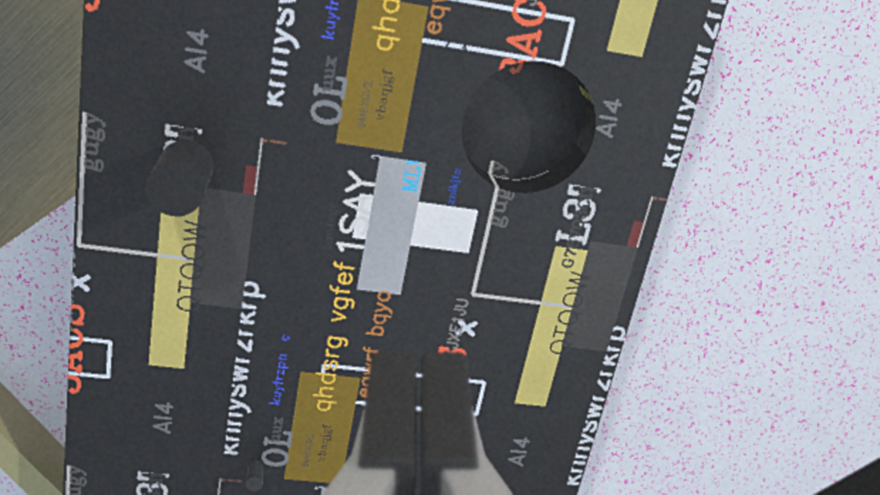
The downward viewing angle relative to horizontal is 66 deg.
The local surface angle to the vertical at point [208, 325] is 90 deg.
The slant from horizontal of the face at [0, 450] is 0 deg.
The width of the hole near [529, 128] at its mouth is 4cm.
